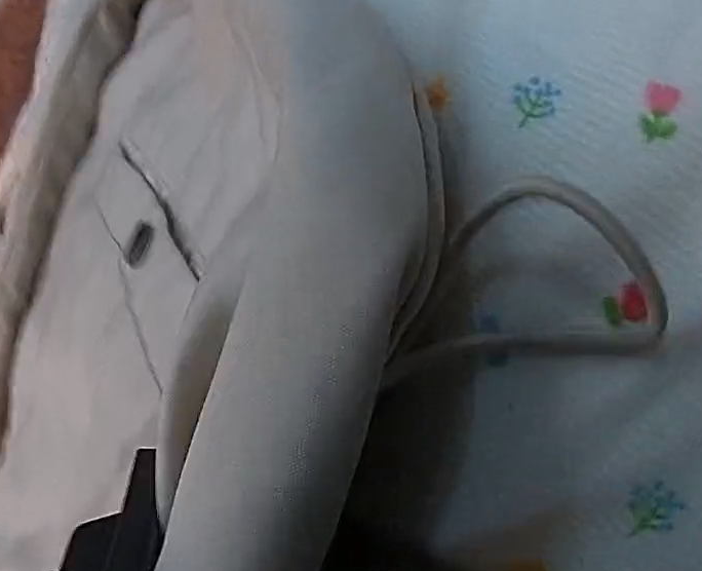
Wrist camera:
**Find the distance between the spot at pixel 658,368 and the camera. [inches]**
roughly 3.4 inches

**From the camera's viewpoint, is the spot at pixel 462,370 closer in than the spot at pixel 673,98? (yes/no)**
no

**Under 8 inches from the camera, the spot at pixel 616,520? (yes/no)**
yes

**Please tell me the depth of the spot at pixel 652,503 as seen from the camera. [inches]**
roughly 3.3 inches

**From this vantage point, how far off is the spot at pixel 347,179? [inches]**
roughly 3.7 inches

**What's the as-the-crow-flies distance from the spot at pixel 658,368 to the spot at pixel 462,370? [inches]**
roughly 1.5 inches

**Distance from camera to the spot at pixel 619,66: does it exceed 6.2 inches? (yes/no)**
no

